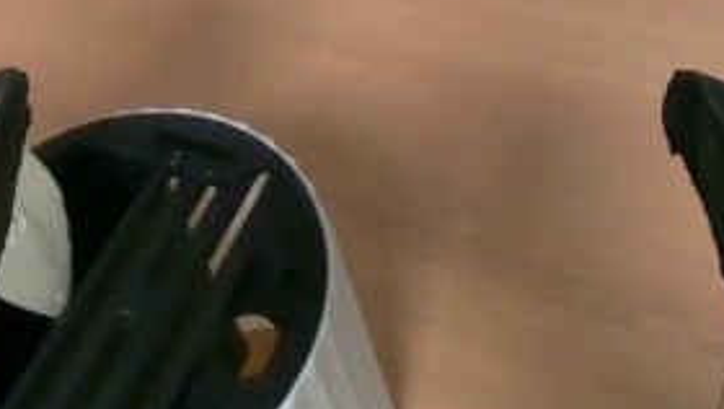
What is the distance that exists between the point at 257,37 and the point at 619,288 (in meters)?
0.306

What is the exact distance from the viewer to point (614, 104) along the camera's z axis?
0.544m

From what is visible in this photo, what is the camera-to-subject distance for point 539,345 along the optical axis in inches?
18.31

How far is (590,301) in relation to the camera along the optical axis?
475mm

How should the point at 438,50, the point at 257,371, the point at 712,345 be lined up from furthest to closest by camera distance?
the point at 438,50 → the point at 712,345 → the point at 257,371

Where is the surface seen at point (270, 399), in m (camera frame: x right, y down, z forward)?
(-0.027, 0.055, 0.247)

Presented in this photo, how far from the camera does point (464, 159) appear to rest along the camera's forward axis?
20.96 inches

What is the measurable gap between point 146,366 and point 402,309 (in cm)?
24.4

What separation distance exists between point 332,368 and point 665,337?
0.253 metres

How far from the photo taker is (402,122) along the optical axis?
55.4 centimetres

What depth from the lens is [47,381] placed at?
256 mm

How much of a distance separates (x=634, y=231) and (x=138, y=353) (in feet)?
1.067

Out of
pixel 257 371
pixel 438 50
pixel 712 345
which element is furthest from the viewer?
pixel 438 50

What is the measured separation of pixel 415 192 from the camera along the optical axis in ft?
1.718

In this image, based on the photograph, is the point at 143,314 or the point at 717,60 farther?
the point at 717,60

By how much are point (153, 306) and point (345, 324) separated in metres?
0.062

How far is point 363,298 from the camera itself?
1.607 feet

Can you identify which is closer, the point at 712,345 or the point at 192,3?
the point at 712,345

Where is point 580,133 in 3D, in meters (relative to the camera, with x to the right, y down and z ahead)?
(0.132, -0.045, 0.535)

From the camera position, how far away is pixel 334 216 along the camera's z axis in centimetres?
52.0

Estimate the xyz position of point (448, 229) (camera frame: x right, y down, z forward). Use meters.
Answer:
(0.048, 0.013, 0.508)

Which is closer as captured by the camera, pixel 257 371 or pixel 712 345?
pixel 257 371

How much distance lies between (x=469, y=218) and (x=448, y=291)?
0.048 meters
